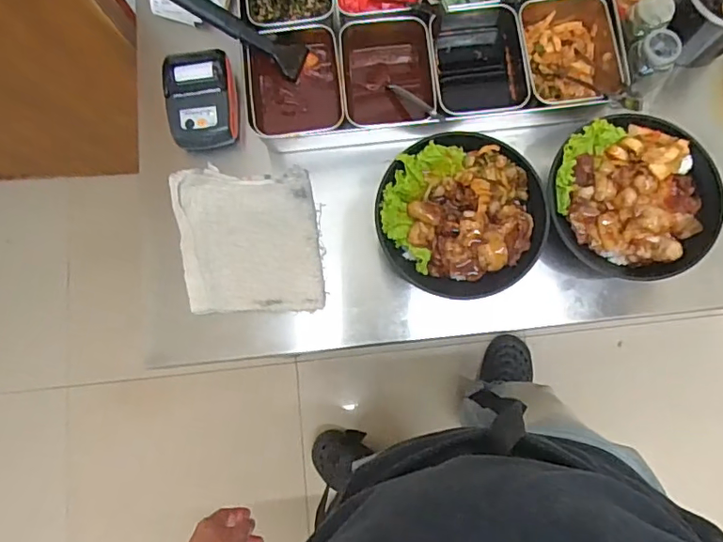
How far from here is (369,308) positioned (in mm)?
1503

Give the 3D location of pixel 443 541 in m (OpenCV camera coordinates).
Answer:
(0.041, 0.134, 0.267)

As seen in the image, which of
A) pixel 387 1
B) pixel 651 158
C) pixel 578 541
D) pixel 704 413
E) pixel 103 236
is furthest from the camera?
pixel 103 236

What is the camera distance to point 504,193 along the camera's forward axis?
1.858ft

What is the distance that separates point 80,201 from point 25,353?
0.438 metres

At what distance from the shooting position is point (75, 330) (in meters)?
1.551

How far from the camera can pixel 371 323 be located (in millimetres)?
1528

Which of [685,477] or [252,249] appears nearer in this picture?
[252,249]

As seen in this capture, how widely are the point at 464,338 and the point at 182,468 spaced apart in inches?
33.12

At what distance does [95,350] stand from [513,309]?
47.26 inches

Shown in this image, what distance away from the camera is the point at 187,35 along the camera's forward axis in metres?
0.668

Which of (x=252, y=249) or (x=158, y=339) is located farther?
(x=158, y=339)

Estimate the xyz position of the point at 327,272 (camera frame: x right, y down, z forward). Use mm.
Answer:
(-85, 4, 1354)

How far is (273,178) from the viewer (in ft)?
2.062

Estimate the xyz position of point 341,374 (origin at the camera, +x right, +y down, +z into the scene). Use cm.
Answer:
(-4.9, 26.4, 137.3)

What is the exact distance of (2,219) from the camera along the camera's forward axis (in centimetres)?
132.2

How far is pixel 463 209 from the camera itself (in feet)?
1.897

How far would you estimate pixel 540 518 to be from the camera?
0.901 ft

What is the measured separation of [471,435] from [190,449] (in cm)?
125.9

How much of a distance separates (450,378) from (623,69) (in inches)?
37.08

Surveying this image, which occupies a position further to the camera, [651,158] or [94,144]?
[94,144]

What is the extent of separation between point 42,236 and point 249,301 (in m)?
1.056

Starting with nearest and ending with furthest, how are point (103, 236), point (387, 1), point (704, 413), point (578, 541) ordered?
point (578, 541), point (387, 1), point (704, 413), point (103, 236)
